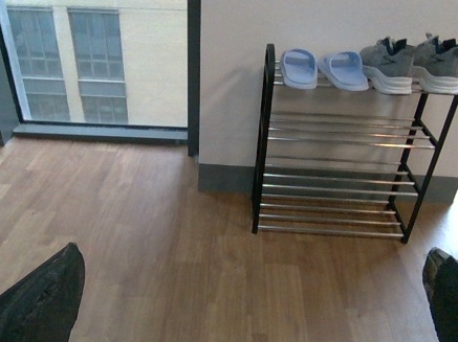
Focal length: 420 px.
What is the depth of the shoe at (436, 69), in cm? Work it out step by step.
Actual size ≈ 12.2 cm
Edge pixels: (433, 91), (441, 41)
Apparent size = sqrt((441 - 433)^2 + (91 - 41)^2) = 51 px
Distance = focal length * actual size / apparent size = 420 * 12.2 / 51 = 100.5 cm
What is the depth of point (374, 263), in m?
1.13
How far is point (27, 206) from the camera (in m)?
1.39
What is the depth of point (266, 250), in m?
1.18
